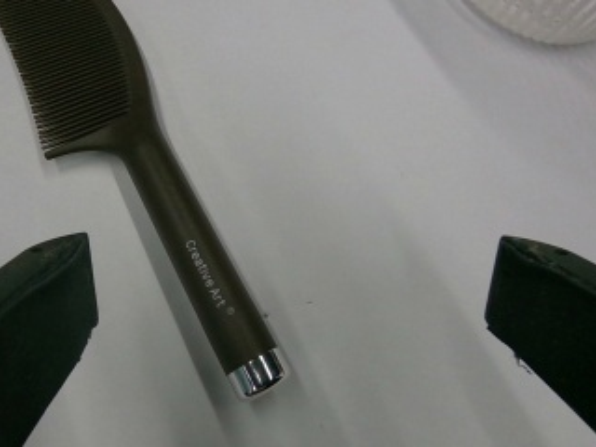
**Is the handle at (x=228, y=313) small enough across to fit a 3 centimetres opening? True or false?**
True

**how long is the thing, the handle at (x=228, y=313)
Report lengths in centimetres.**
10.0 centimetres

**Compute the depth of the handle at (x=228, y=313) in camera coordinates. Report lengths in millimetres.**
130 millimetres

